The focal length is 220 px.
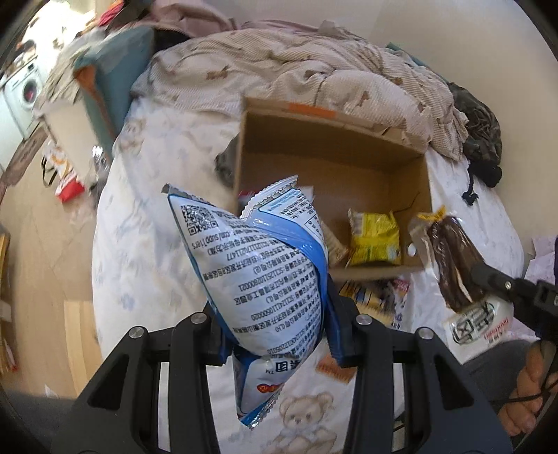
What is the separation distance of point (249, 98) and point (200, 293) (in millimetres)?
347

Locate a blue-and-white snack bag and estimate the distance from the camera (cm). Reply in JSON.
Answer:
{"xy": [258, 265], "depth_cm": 6.9}

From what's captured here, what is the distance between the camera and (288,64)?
497 millimetres

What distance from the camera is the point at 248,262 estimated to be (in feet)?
0.220

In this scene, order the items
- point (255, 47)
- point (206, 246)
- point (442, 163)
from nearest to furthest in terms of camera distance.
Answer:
point (206, 246) < point (255, 47) < point (442, 163)

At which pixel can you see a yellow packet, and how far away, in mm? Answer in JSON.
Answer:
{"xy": [375, 241], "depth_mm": 295}

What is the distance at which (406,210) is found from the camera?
1.047 feet

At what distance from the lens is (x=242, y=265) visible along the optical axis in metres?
0.065

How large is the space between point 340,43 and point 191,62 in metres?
0.507

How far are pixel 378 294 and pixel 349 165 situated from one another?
0.712ft

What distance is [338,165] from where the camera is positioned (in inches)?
13.55

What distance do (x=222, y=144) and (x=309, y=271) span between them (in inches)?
15.19

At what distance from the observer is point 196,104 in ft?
1.445

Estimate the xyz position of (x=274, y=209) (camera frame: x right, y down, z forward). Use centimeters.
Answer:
(-0.3, -0.7, 10.5)

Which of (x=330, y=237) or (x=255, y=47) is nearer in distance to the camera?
(x=330, y=237)

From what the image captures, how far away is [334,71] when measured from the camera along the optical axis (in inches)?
18.38

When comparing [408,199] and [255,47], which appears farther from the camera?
[255,47]

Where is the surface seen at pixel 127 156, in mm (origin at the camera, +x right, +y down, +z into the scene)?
(-310, -136, 338)

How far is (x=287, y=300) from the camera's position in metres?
0.073
